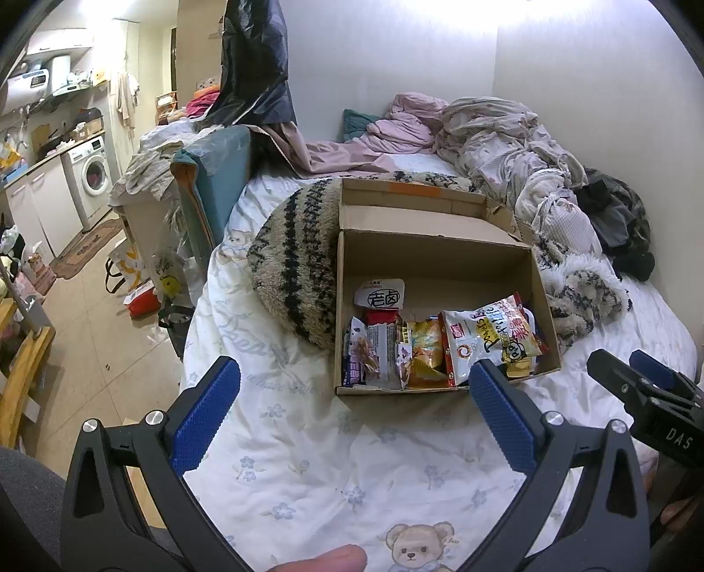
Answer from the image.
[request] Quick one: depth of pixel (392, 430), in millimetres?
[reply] 279 millimetres
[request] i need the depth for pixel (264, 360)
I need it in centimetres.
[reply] 33.9 centimetres
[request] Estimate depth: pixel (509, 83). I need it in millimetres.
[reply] 1155 millimetres
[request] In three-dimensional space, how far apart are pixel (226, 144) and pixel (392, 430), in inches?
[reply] 26.0 inches
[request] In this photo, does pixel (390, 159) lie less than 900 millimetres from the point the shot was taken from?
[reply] nope
